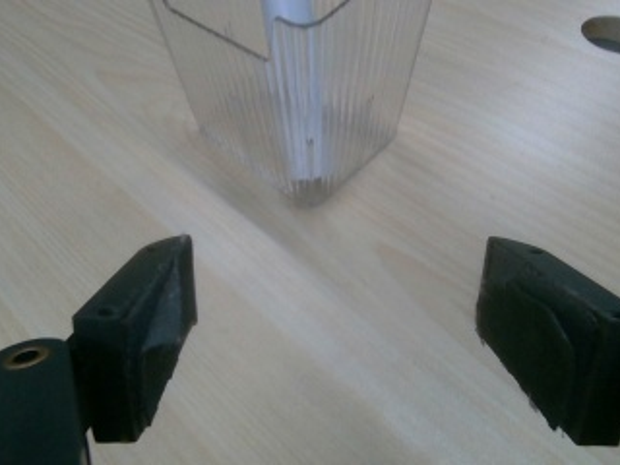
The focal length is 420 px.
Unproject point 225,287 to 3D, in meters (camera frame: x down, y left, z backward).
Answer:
(0.027, 0.041, -0.205)

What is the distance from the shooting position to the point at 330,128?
7.43 inches

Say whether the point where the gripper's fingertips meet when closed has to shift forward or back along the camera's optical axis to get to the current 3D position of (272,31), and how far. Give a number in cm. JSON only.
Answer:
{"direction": "forward", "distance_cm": 3.9}

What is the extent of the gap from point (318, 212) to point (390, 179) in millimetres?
47

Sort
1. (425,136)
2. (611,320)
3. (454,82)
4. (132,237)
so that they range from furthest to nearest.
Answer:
(454,82)
(425,136)
(132,237)
(611,320)

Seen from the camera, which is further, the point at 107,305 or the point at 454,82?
the point at 454,82

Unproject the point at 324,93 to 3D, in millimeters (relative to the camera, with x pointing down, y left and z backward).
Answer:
(-55, -6, -169)

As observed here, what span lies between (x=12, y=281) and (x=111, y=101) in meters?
0.14

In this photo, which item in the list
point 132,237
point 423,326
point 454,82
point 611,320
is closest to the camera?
point 611,320

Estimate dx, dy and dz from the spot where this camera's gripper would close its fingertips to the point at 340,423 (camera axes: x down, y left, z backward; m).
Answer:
(0.071, -0.007, -0.058)

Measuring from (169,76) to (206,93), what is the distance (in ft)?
0.32

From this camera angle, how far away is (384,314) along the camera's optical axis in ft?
0.64

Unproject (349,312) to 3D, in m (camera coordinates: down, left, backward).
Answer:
(0.037, -0.018, -0.197)

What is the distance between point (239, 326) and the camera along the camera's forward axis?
0.19 m

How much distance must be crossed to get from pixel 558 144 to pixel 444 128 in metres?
0.07

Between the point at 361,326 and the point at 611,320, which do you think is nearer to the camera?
the point at 611,320

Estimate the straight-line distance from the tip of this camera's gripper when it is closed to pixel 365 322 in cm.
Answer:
9.1

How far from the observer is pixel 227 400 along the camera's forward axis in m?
0.18

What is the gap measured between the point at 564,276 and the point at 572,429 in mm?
26

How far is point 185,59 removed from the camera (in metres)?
0.21

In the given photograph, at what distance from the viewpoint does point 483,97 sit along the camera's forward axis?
0.28 metres

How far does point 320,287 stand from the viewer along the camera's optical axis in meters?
0.20

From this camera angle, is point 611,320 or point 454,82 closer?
point 611,320

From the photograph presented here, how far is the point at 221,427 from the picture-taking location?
17.0 centimetres

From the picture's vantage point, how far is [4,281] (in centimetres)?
20.8

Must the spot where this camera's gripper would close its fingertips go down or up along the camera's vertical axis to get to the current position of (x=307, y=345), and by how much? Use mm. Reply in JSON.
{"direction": "down", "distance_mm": 44}
